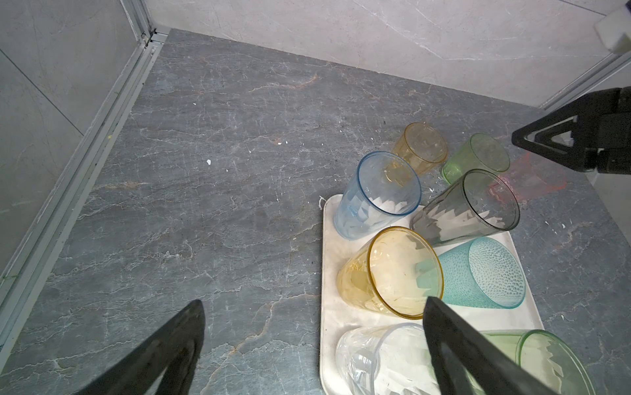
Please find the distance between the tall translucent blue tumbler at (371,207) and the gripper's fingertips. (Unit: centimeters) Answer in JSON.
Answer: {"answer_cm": 17.4}
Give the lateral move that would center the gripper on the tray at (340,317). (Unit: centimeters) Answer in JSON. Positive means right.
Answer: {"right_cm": 3.9}
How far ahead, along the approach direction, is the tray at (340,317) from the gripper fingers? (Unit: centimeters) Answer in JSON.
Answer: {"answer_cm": 14.4}
